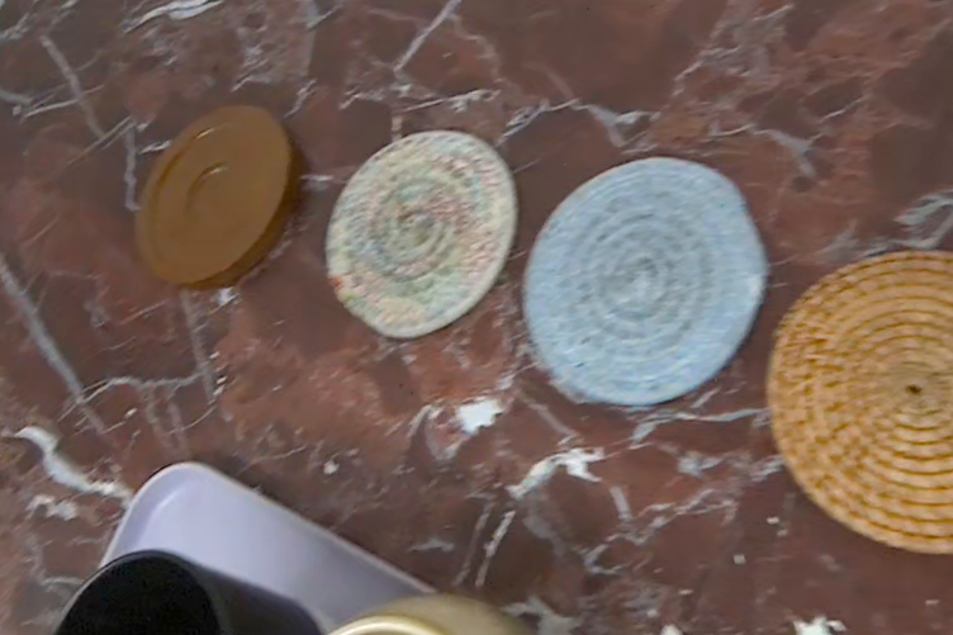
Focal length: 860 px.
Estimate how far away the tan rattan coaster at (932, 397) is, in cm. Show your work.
Real span ≈ 10.4 cm
Edge pixels: (932, 252), (932, 551)
Span in pixels = 551 - 252 = 299 px
Distance from the camera = focal length * real span / span in pixels = 860 * 10.4 / 299 = 29.9 cm
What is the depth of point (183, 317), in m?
0.49
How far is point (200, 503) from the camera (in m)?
0.43
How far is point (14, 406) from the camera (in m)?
0.52
